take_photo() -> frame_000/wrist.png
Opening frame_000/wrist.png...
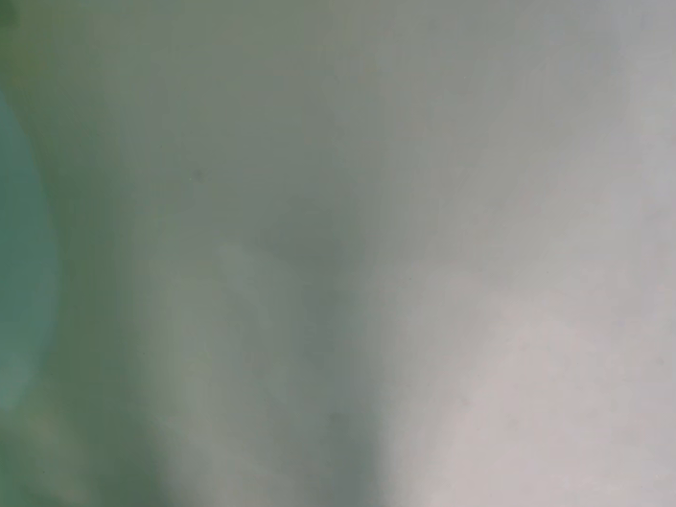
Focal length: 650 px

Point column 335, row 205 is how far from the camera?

Its depth is about 68 millimeters.

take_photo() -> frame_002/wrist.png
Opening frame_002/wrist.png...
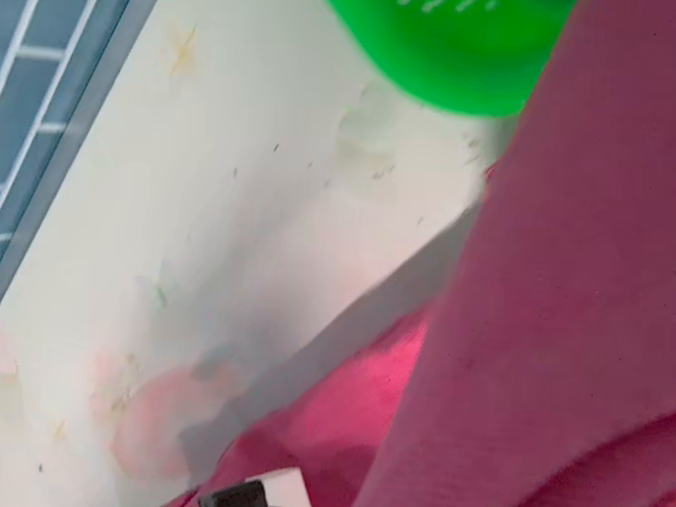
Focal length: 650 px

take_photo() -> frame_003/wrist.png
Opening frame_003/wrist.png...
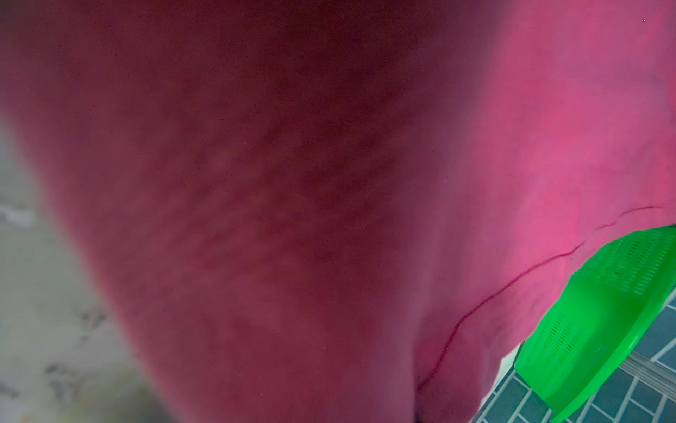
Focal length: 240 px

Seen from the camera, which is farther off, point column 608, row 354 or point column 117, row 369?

Point column 608, row 354 sits farther back.

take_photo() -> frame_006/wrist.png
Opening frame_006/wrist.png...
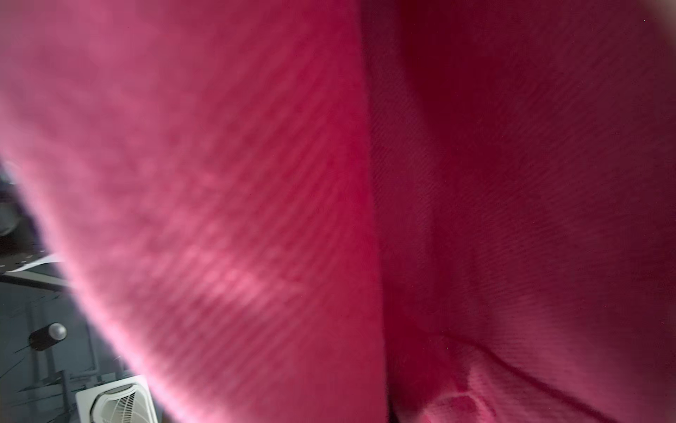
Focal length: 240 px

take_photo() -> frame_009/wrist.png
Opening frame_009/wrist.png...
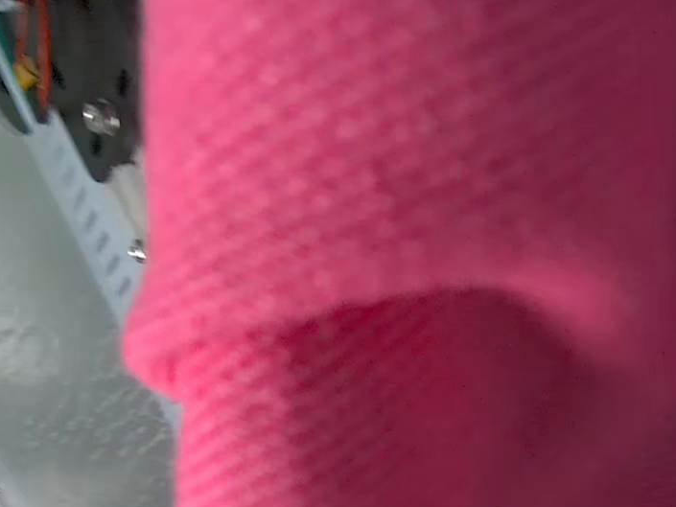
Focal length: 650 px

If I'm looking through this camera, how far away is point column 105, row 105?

237 millimeters, roughly.

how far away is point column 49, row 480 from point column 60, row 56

Approximately 269 millimeters.

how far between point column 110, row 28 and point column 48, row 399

They're about 222 millimeters apart.

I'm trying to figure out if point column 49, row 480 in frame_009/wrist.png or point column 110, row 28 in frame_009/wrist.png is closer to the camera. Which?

I'd say point column 110, row 28 in frame_009/wrist.png.

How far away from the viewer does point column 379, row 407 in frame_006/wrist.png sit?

Roughly 63 millimeters.

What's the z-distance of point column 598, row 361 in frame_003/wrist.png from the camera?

315 millimeters or so.

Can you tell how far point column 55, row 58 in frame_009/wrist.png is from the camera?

I'd say 247 millimeters.

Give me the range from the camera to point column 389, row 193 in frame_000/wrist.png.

It's about 67 millimeters away.

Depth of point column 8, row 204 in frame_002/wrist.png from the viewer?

Somewhere near 551 millimeters.

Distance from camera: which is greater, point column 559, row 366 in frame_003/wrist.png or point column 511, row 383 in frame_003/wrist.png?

Point column 511, row 383 in frame_003/wrist.png is further away.

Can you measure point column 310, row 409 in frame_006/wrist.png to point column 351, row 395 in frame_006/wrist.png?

About 11 millimeters apart.

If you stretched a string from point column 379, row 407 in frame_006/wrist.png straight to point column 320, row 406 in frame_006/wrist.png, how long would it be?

approx 16 millimeters

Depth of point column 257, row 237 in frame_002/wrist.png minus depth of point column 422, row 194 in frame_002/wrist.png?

It's 60 millimeters farther away.

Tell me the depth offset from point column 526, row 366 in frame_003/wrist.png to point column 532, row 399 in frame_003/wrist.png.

It's 86 millimeters deeper.

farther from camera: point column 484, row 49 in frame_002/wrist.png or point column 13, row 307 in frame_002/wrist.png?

Looks like point column 13, row 307 in frame_002/wrist.png.

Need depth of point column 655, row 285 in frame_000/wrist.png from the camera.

Close to 67 millimeters.

